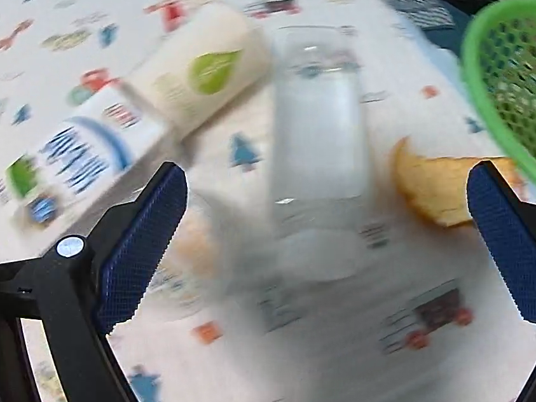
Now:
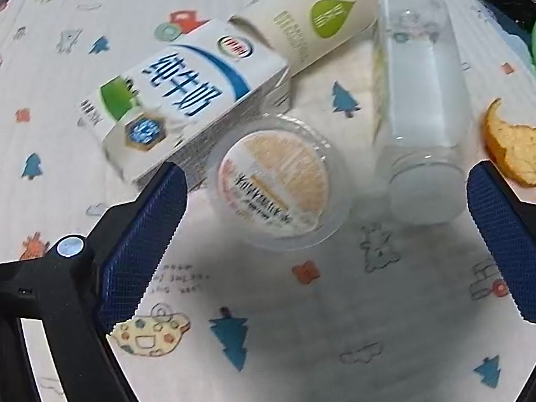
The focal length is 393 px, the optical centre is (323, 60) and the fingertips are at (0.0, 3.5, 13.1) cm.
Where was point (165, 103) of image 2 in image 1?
[59, 180]
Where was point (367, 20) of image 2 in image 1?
[260, 65]
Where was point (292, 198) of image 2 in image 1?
[184, 263]
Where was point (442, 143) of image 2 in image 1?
[338, 195]
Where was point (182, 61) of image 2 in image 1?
[75, 135]
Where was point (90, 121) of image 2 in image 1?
[1, 201]
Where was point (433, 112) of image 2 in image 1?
[328, 162]
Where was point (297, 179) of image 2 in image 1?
[187, 245]
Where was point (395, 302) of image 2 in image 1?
[299, 359]
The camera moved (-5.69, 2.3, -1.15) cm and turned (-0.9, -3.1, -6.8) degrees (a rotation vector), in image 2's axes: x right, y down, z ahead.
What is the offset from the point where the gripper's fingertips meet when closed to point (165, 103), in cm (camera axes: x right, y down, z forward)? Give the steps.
In image 1: (59, 180)
Lens distortion: too large to triangulate
Depth by eye ≈ 18.6 cm
Right of the camera ≈ -8.0 cm
Down from the camera ≈ 2.1 cm
From the fingertips = (right, down, depth) - fingertips = (-8.0, 2.1, 18.6) - (0.0, 3.5, 13.1) = (-8.0, -1.4, 5.5) cm
If I closed now, would that point be between the fingertips? no
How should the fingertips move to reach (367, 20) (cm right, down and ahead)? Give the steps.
In image 1: (260, 65)
Lens distortion: small
Corrected for the turn = (260, 65) rotated by (0.9, 3.1, 6.8) degrees = (282, 53)
Shift in x = 282 - 367 = -85 px
Pixels from centre = 282 - 323 = -41 px
Depth = (focal length · move right - pixels from centre · move ahead) / shift = (393 · (-5.69) - (-41) · (-1.15)) / (-85) = (-2236.17 - 47.15) / (-85) = -2283.32 / (-85) = 26.9 cm
Right of the camera = (x - centre x) · depth / focal length = (367 - 323) · 26.9 / 393 = 3.0 cm
Down from the camera = (y - centre y) · depth / focal length = (20 - 60) · 26.9 / 393 = -2.7 cm
From the fingertips = (right, down, depth) - fingertips = (3.0, -2.7, 26.9) - (0.0, 3.5, 13.1) = (3.0, -6.2, 13.8) cm
If I closed now, would that point be between the fingertips? no
